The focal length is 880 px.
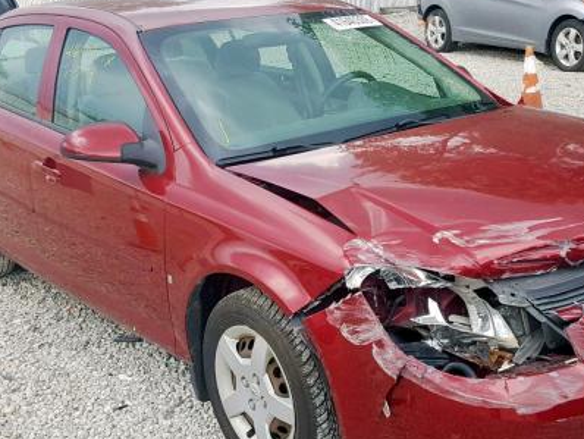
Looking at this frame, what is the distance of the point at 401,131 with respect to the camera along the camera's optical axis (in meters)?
3.55

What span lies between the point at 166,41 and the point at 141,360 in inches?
59.4

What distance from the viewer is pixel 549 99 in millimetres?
9455

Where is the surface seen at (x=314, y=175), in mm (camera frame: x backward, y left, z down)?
(-3082, -80, -155)

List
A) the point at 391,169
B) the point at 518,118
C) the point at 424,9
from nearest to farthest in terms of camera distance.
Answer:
the point at 391,169, the point at 518,118, the point at 424,9

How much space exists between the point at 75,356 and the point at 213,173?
158 centimetres

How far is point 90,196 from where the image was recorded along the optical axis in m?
3.75

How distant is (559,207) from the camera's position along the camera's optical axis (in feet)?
8.99

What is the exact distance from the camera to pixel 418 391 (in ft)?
8.31

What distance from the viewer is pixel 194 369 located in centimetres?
340

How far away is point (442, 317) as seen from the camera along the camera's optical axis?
262cm

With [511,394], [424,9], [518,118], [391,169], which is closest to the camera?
[511,394]

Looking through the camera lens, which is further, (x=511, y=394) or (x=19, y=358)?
(x=19, y=358)

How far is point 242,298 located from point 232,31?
55.4 inches

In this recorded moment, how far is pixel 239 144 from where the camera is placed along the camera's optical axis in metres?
3.37

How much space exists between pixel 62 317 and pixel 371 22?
2249mm

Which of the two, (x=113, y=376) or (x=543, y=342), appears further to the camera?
(x=113, y=376)

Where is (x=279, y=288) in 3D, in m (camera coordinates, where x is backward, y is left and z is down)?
(-2.83, 0.04, 0.22)

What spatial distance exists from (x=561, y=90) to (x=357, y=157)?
7373mm

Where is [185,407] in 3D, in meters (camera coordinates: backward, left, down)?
(-3.77, 0.45, 0.79)

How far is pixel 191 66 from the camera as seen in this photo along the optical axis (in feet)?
12.0

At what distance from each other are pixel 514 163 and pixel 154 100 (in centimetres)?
142

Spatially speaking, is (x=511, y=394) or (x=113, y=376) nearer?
(x=511, y=394)
